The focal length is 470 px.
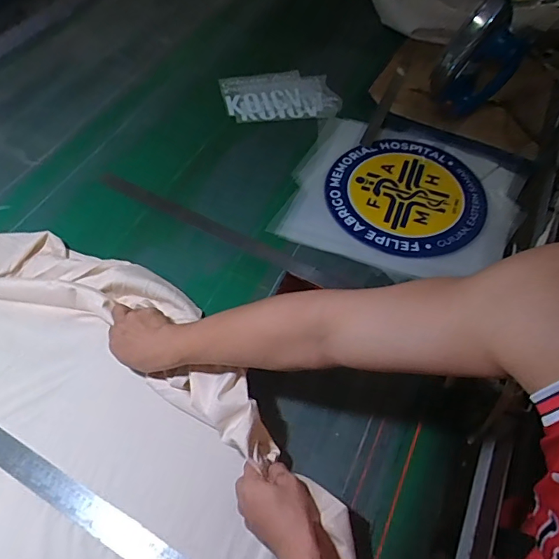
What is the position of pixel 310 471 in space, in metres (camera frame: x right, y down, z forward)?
(0.040, 0.247, 0.602)

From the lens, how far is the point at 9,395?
0.653 metres

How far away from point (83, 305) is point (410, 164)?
66.2 cm

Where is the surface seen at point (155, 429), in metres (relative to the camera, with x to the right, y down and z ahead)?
(-0.163, 0.199, 0.617)

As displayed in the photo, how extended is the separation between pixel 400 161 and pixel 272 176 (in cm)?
26.0

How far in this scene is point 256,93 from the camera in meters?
1.041

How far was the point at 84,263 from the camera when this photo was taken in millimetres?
731

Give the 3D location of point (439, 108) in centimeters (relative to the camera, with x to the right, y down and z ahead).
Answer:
(35.3, -37.8, 102.9)

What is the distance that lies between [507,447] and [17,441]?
2.112 ft

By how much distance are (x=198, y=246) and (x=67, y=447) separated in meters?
0.365

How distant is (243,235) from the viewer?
0.814 metres

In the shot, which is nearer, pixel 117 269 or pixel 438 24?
pixel 117 269

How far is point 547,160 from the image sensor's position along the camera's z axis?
37.76 inches

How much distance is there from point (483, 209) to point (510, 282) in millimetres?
593

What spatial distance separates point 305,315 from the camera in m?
0.482

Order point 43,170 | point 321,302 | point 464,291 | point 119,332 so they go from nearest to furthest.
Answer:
point 464,291 < point 321,302 < point 119,332 < point 43,170

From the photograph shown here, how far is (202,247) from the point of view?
0.801 m

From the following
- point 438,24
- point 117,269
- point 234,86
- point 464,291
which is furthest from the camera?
point 438,24

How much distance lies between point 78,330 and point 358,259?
459 millimetres

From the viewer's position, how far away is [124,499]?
1.891 ft

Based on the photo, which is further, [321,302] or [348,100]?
[348,100]

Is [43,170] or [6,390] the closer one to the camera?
[6,390]

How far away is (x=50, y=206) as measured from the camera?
0.860 m
